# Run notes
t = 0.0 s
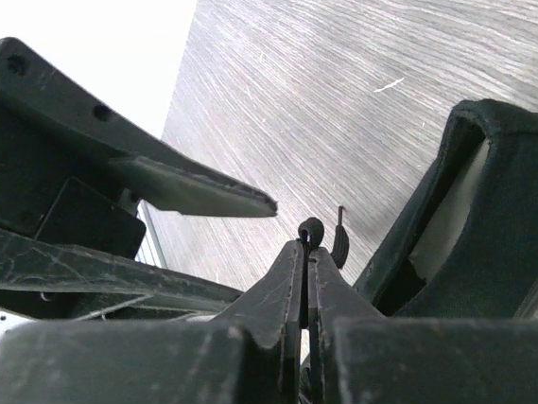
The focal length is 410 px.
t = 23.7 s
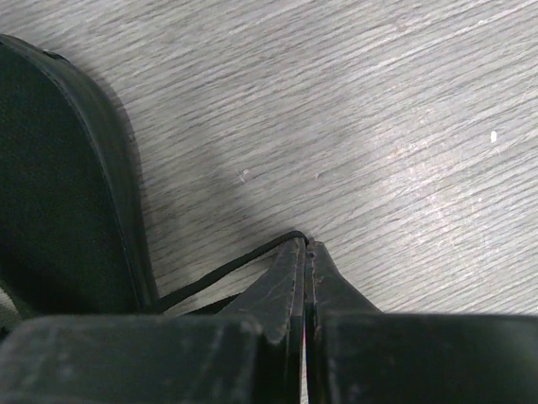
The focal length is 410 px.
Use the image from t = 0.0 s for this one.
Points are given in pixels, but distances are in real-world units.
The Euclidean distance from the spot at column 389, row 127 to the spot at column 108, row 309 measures 19 cm.
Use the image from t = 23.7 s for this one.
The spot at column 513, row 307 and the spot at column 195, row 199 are 13 cm apart.
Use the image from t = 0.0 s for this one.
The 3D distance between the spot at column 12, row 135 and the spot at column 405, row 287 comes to 17 cm.
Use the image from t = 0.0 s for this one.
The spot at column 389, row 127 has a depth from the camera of 26 cm.
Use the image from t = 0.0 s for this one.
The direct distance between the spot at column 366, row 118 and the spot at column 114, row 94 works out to 54 cm.
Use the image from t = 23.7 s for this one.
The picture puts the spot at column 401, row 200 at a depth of 15 cm.
